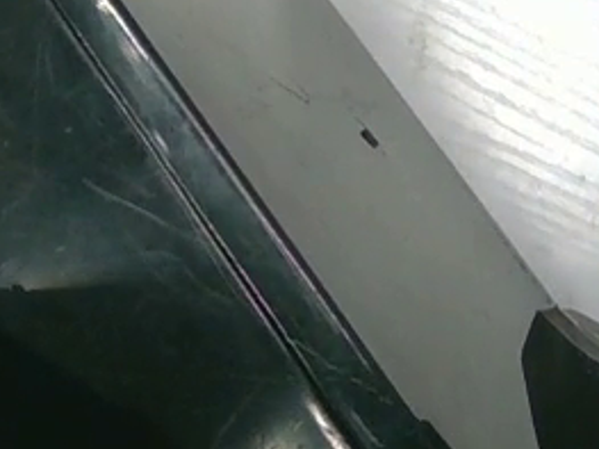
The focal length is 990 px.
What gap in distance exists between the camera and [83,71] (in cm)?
13.8

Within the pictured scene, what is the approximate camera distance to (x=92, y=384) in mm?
139

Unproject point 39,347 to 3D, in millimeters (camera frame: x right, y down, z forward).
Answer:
(-38, 18, 142)

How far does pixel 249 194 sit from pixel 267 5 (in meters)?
0.101

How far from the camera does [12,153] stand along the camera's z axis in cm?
14.2

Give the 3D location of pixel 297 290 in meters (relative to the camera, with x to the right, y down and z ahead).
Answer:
(0.000, 0.009, 0.130)

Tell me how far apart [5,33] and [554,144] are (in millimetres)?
198

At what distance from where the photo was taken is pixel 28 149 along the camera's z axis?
14.1 centimetres

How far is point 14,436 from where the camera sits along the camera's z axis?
0.471 feet

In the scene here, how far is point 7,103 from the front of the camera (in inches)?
5.59

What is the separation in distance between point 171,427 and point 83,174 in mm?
37

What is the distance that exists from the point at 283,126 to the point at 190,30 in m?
0.023

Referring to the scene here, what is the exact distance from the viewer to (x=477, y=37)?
1.003 ft

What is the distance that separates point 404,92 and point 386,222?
5.50 inches

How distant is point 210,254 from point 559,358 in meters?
0.049

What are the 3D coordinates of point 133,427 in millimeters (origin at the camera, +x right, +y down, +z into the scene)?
(-23, 28, 137)

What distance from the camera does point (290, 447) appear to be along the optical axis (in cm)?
13.0

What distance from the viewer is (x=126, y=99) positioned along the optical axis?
13.6 cm
